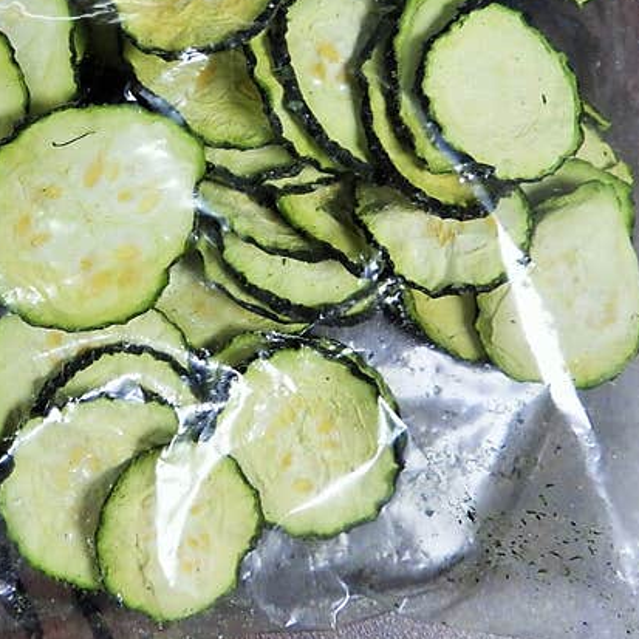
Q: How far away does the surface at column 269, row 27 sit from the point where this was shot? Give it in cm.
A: 43.6 cm
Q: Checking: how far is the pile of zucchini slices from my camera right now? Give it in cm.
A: 43.3 cm
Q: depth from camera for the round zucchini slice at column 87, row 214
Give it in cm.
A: 43.2 cm
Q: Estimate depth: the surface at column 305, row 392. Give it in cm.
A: 45.3 cm
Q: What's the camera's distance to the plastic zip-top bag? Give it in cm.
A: 45.0 cm
